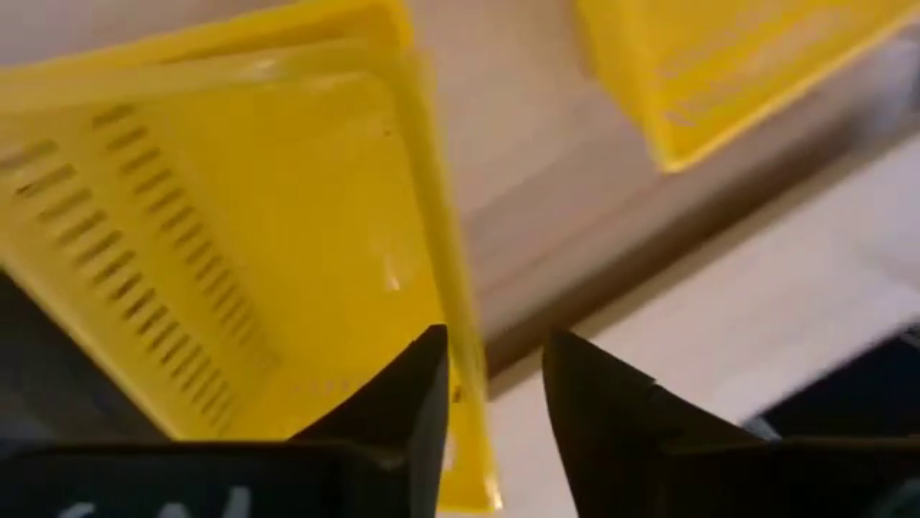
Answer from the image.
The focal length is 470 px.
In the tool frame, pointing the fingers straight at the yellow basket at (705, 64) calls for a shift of 95mm to the right and 65mm up.
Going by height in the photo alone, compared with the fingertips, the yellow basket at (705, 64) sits higher.
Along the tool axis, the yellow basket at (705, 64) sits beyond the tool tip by 118mm.
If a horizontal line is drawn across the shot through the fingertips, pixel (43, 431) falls below it.
